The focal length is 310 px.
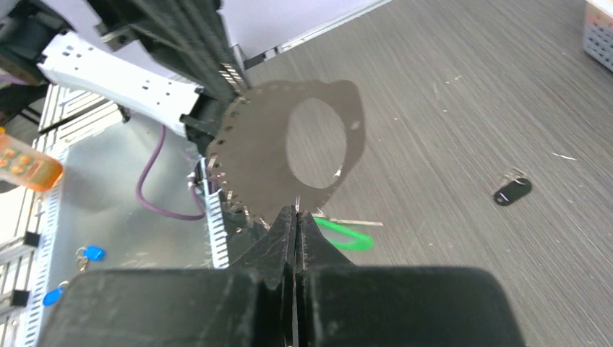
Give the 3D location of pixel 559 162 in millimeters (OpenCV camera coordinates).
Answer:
(326, -19, 392)

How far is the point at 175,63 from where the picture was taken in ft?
0.628

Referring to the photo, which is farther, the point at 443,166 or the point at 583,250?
the point at 443,166

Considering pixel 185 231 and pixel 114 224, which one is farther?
pixel 114 224

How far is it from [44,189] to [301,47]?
0.628 meters

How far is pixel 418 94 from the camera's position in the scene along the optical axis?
0.503m

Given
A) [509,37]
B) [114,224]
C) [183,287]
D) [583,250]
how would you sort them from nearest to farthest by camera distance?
[183,287] → [583,250] → [509,37] → [114,224]

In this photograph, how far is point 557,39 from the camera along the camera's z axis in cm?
46.9

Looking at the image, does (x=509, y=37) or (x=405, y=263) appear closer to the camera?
(x=405, y=263)

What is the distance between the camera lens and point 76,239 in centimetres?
59.1

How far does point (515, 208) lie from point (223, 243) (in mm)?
406

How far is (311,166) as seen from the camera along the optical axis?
19.88 inches

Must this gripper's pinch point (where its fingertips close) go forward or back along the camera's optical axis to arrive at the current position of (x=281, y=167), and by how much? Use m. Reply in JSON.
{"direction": "forward", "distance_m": 0.049}

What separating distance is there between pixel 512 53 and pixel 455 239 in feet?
1.045

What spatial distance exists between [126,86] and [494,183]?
50.1 cm

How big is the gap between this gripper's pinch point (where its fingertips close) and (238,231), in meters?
0.356

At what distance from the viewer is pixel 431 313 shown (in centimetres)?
3.1

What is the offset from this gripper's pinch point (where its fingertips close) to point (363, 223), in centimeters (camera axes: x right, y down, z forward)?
(8.8, 4.7, 28.7)

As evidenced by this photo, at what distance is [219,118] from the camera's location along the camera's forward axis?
0.427 meters

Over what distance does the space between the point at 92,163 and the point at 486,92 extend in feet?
2.541

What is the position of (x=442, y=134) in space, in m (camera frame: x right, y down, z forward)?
(0.206, -0.064, 0.459)

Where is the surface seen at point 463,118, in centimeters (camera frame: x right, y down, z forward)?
(23.7, -8.6, 46.0)

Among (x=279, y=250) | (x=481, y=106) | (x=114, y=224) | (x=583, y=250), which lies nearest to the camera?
(x=279, y=250)

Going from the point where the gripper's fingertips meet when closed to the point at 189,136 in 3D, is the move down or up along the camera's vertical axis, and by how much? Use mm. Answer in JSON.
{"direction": "up", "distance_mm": 76}

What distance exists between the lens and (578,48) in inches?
17.82

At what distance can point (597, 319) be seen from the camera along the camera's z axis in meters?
0.316

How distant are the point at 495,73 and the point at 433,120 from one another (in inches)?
4.84
